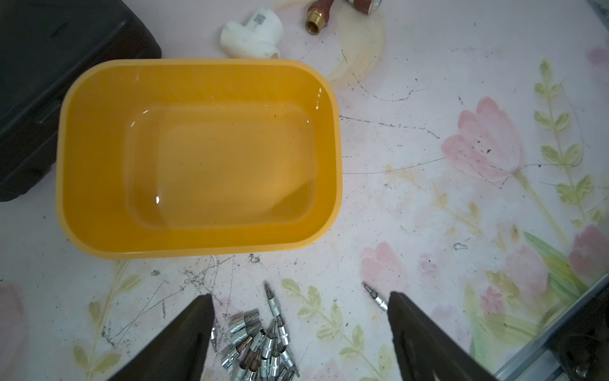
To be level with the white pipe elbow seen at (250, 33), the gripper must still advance 0.215 metres.
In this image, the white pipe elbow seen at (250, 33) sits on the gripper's left.
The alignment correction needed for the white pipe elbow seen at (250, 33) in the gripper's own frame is 0.055 metres to the left and 0.122 metres up.
